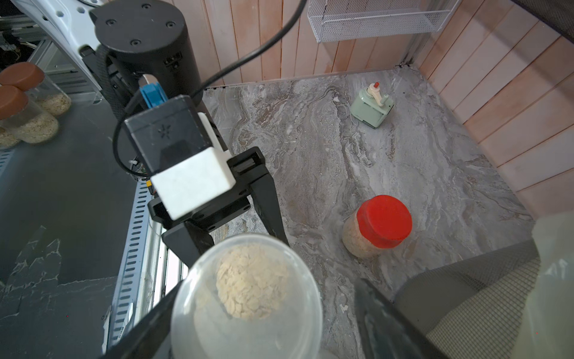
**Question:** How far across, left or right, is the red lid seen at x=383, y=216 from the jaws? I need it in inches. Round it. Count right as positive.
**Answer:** 6

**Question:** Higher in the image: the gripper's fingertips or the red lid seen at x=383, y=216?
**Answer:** the red lid seen at x=383, y=216

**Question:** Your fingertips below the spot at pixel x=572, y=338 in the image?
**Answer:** no

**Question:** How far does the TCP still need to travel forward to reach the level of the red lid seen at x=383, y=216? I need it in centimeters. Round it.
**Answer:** 17

